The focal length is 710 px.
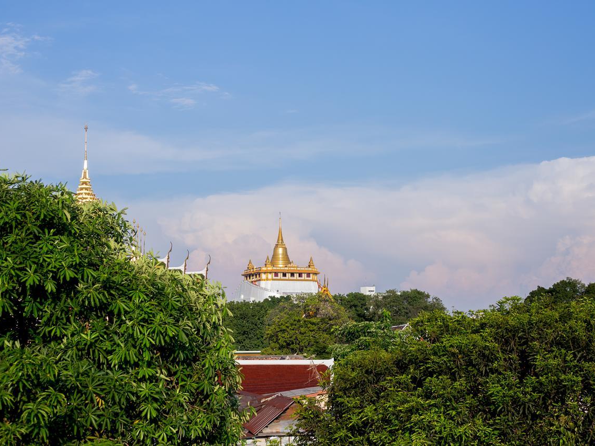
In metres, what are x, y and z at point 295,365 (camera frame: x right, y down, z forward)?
(-0.08, 6.99, 34.88)

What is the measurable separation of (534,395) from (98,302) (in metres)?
9.01

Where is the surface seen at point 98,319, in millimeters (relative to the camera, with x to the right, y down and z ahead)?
(-3185, 1551, 11393)

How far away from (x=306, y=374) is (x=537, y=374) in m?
20.3

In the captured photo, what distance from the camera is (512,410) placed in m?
14.9

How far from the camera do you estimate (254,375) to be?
33701 millimetres

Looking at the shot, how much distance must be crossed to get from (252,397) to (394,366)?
33.6ft

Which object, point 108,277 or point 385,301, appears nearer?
point 108,277

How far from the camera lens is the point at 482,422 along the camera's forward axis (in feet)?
49.4

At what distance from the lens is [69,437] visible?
10843 mm

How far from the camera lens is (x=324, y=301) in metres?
53.0

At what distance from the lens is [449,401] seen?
50.5 ft

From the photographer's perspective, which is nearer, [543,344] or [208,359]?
[208,359]

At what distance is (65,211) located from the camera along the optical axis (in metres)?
11.4

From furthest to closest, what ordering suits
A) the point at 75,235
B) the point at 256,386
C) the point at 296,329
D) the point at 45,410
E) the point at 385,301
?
the point at 385,301
the point at 296,329
the point at 256,386
the point at 75,235
the point at 45,410

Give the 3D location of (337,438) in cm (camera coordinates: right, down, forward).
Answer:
(95, 510, 1687)

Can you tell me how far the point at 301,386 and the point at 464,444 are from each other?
19397 mm

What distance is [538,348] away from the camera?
598 inches

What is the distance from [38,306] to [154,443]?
9.52 ft

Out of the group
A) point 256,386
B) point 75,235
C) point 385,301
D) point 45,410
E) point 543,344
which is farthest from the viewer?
point 385,301

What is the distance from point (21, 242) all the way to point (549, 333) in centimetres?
1081

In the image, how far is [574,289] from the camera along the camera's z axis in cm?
4940

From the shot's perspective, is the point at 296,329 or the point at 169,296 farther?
the point at 296,329
